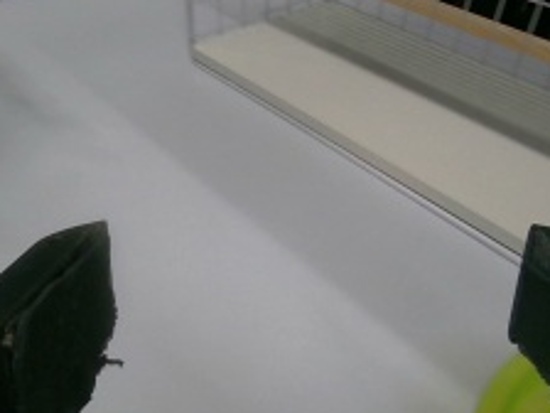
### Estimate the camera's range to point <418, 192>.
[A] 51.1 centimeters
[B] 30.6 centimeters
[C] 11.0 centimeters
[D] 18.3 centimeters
B

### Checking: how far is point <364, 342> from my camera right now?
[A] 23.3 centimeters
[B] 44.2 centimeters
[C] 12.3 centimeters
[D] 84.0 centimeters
A

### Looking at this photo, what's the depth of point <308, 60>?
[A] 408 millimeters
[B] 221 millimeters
A

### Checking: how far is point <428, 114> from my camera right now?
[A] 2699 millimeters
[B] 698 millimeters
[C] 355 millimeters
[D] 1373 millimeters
C

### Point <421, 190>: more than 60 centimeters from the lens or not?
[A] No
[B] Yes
A

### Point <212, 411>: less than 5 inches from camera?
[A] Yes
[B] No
B

